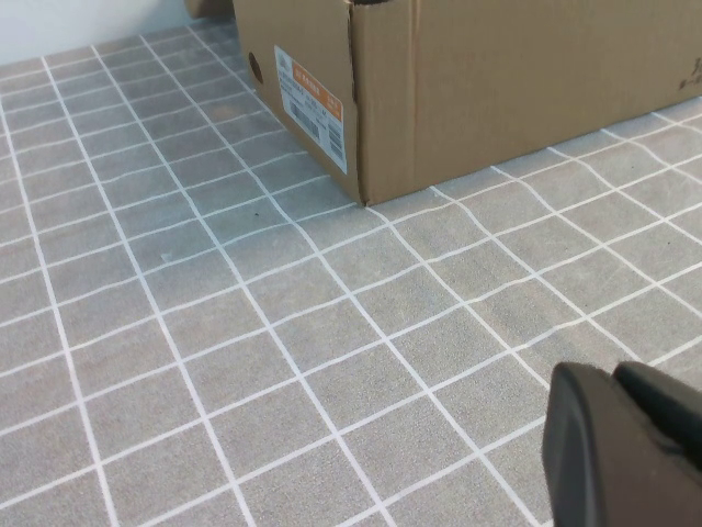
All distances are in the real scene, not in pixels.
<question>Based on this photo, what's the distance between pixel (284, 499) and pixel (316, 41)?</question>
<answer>261mm</answer>
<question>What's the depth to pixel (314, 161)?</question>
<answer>473mm</answer>
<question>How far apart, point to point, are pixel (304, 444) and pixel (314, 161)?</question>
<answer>237mm</answer>
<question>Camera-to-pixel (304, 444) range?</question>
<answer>294mm</answer>
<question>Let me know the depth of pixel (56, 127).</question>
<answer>534mm</answer>
